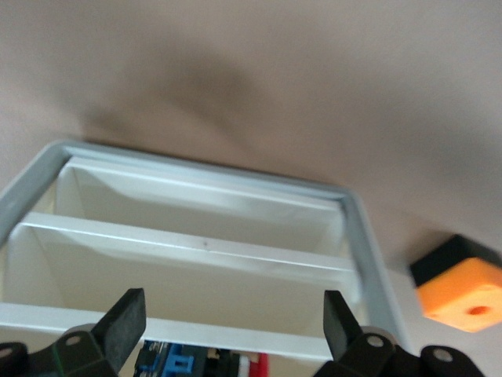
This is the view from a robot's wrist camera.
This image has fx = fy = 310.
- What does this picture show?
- A black two-fingered gripper is over a white divided tray with a grey rim, with some blue, black and red items in it and an orange and black block beside it.
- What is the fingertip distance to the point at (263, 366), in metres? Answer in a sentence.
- Right now, the point at (263, 366) is 0.049 meters from the gripper tips.
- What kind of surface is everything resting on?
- A plain, light beige surface.
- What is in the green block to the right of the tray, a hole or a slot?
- The block is orange and black, not green; it has a round hole.
